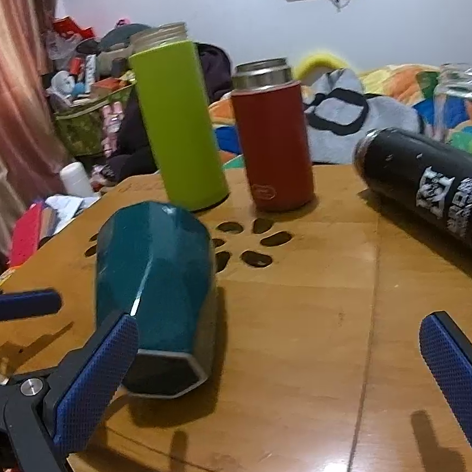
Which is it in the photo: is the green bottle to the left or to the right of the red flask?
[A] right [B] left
[B] left
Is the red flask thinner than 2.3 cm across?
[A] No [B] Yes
[A] No
